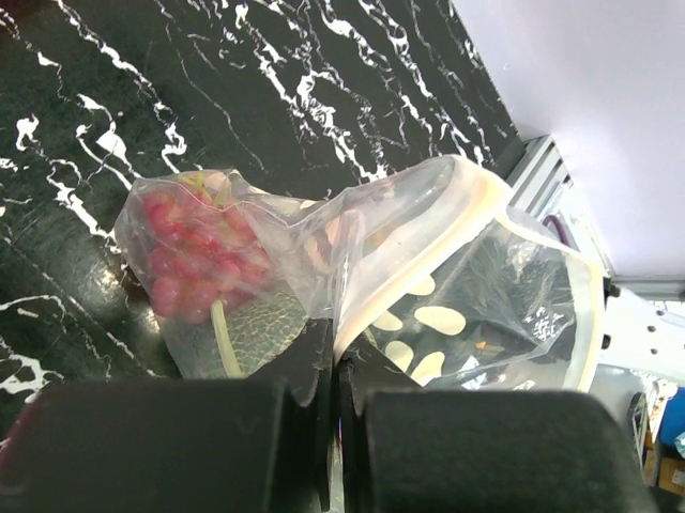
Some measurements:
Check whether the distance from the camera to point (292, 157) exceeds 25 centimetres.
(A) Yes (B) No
A
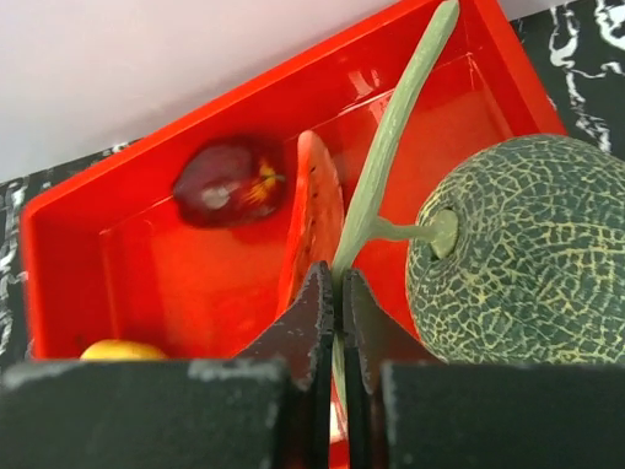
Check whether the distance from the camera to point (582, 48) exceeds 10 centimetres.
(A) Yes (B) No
A
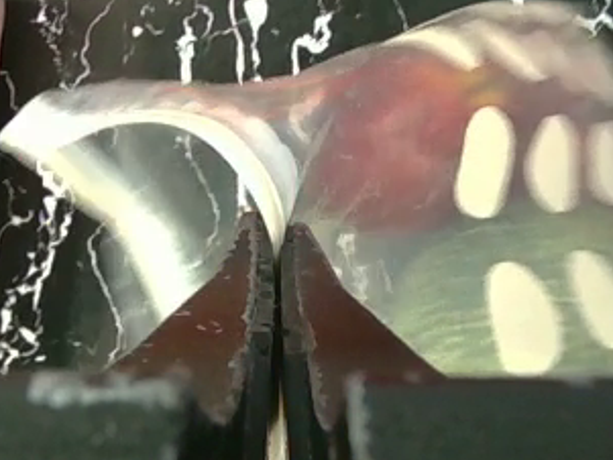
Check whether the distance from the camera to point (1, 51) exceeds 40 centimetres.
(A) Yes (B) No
A
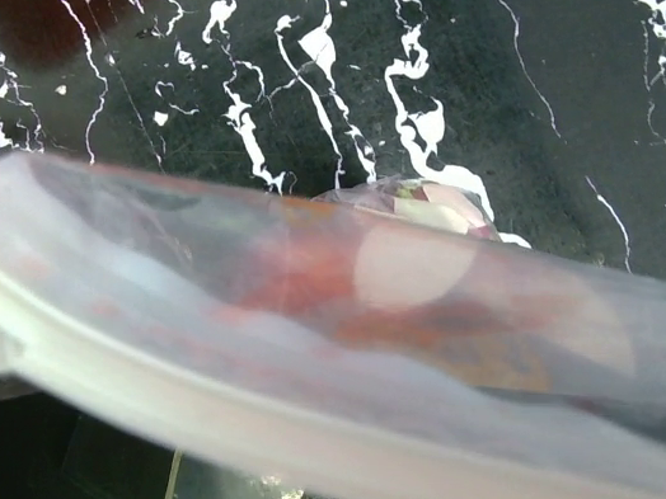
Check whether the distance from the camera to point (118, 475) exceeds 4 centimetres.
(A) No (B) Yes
B
